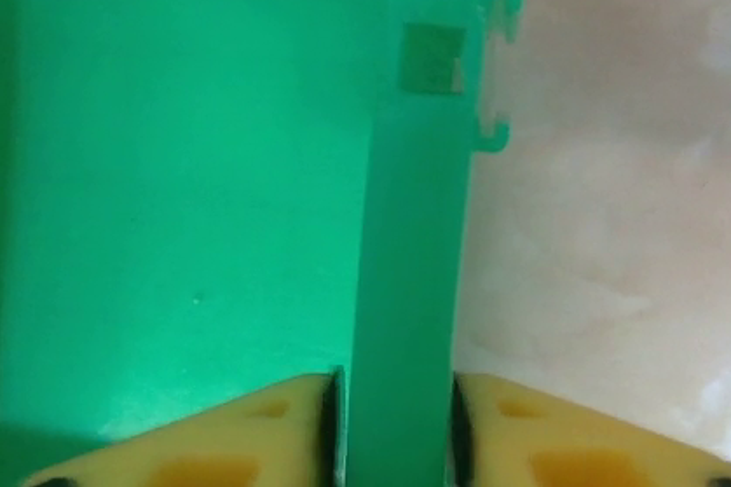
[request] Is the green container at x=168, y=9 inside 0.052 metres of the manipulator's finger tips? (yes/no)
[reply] no
